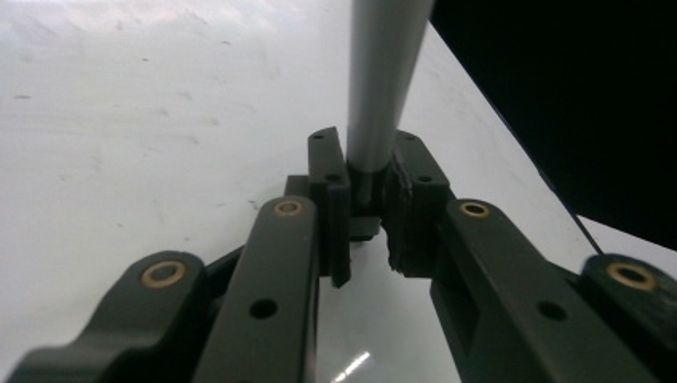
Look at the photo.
[INFO] the spot at (x=24, y=128) compared to the spot at (x=467, y=96), nearer: the spot at (x=24, y=128)
[INFO] camera range to the spot at (x=441, y=83): 18.3 cm
[INFO] depth reading for the spot at (x=122, y=270): 8.8 cm
[INFO] the spot at (x=337, y=243) distance from viewpoint: 8.7 cm
[INFO] Euclidean the spot at (x=441, y=83)–the spot at (x=296, y=130): 9.5 cm
